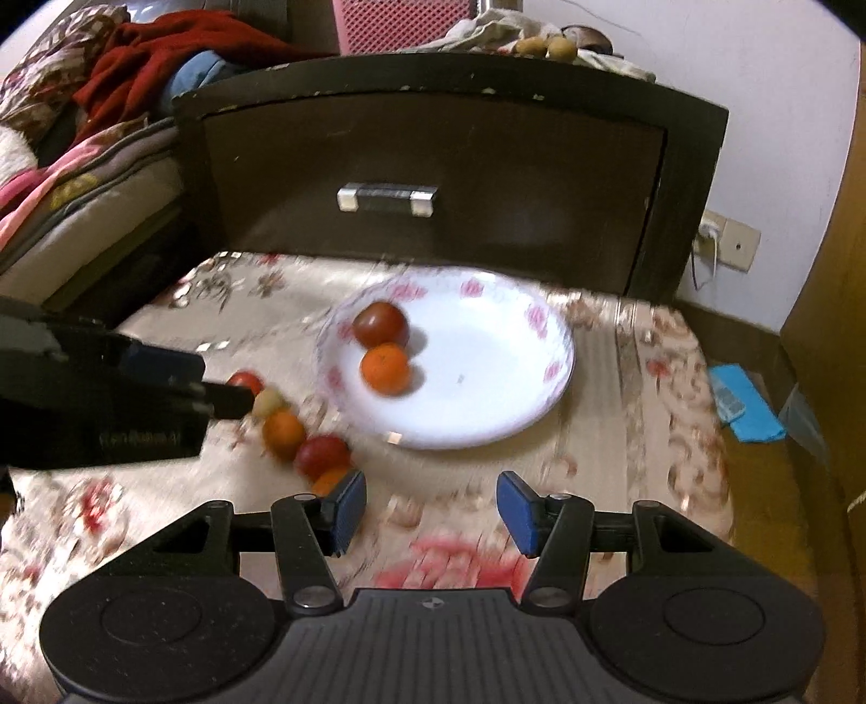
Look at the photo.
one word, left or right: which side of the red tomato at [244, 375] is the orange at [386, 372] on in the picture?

right

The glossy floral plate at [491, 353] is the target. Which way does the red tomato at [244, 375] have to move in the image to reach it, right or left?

right

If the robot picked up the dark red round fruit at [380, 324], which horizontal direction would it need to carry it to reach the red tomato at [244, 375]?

left

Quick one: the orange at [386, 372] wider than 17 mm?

yes

